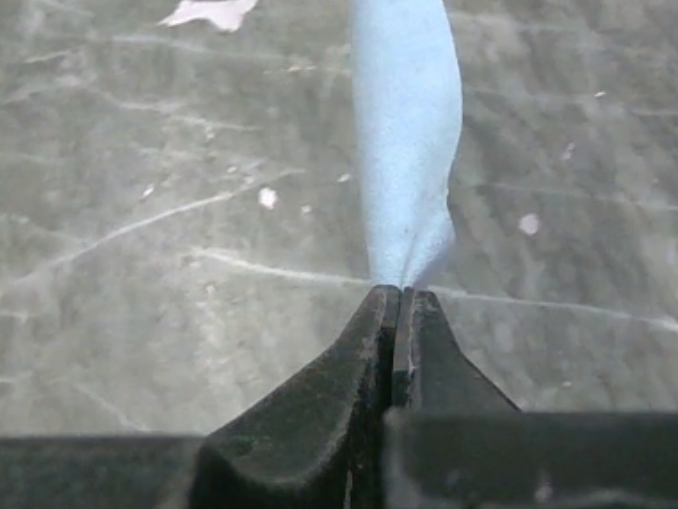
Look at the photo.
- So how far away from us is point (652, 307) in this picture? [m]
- about 0.247 meters
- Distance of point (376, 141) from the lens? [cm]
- about 17.4 centimeters
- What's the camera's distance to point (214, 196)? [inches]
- about 11.5 inches
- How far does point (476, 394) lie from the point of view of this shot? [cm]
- about 9.0 centimeters
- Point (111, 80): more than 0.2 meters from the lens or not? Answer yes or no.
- yes
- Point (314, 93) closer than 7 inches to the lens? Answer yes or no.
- no
